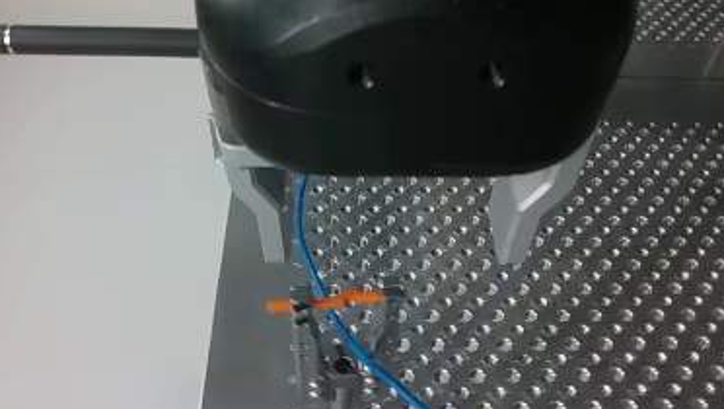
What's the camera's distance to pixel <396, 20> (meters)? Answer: approximately 0.070m
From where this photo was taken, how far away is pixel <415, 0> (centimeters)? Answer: approximately 6.9cm
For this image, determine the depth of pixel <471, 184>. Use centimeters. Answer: approximately 44.3cm
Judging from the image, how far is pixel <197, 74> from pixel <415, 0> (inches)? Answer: approximately 22.2in
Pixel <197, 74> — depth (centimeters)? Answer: approximately 59.6cm
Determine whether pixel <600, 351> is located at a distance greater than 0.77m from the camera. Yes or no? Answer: no
